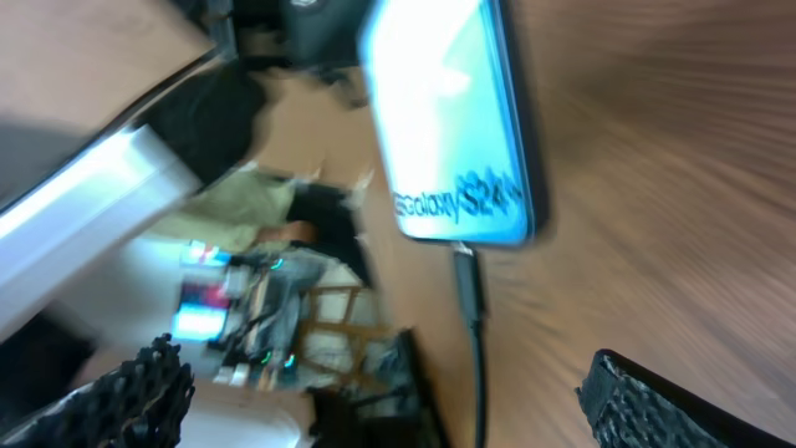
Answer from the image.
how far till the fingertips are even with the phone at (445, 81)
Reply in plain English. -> Moving straight along its axis, the tool tip reaches the level of the phone at (445, 81) after 1.5 in.
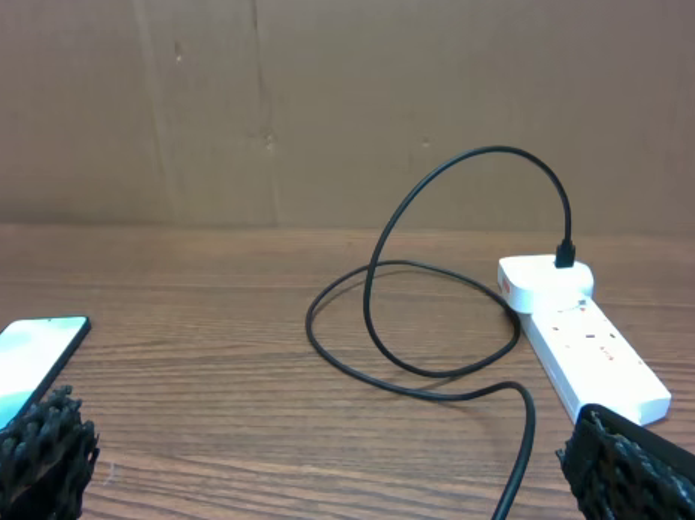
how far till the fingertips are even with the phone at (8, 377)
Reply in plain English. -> Moving straight along its axis, the tool tip reaches the level of the phone at (8, 377) after 9.0 in.
